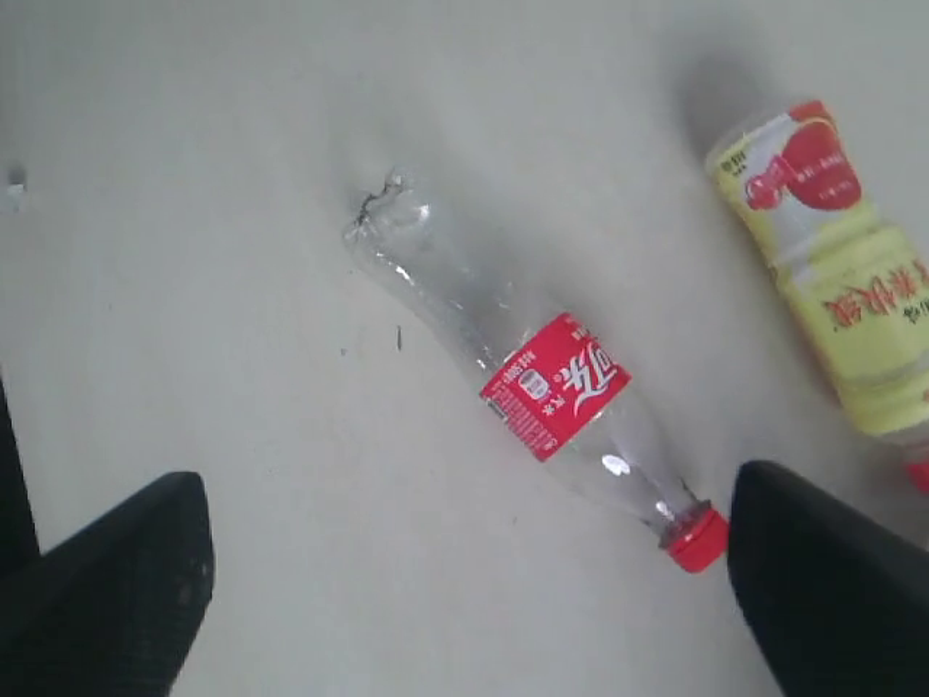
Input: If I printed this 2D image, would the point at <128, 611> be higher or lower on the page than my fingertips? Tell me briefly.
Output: In the 2D image, the point at <128, 611> appears lower than the fingertips.
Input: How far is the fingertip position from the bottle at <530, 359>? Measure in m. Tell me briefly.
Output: Something like 0.218 metres.
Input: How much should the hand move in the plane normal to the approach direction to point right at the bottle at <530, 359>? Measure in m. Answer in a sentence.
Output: It's 0.033 metres right and 0.061 metres down in the gripper's frame.
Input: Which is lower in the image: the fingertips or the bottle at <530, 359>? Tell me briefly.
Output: The fingertips are lower in the image.
